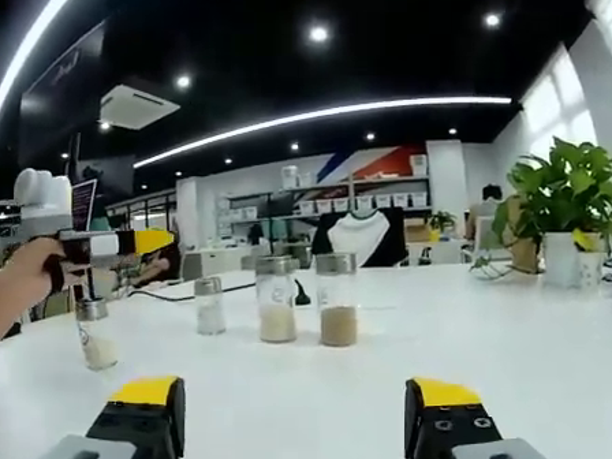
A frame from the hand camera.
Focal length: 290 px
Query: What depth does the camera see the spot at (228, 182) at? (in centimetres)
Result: 561.2 centimetres from the camera.
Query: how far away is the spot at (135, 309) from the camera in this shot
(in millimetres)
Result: Roughly 584 millimetres from the viewpoint.
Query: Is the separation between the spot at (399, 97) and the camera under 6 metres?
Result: Yes.
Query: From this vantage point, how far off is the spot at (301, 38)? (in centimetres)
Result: Somewhere near 250.1 centimetres.
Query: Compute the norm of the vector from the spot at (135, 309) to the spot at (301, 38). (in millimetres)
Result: ~2912 millimetres
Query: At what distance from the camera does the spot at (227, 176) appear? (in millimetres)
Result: About 5629 millimetres from the camera.
